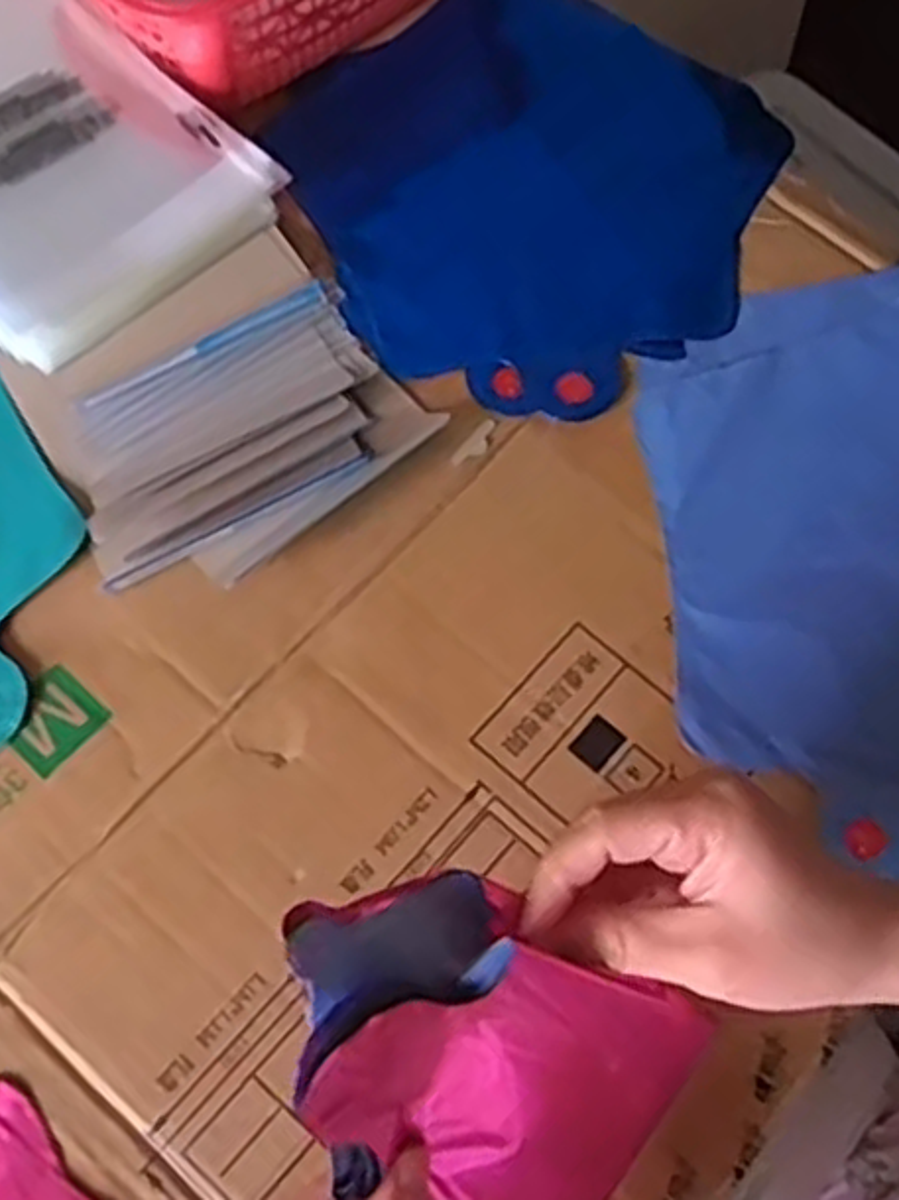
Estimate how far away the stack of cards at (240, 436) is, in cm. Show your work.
Edges: (102, 583), (390, 379)
True size ≈ 14.5 cm
Size in pixels = √((390 - 102)² + (583 - 379)²) = 353 px
Focal length ≈ 1180 px
Depth = focal length · true size / size in pixels = 1180 · 14.5 / 353 = 48.5 cm
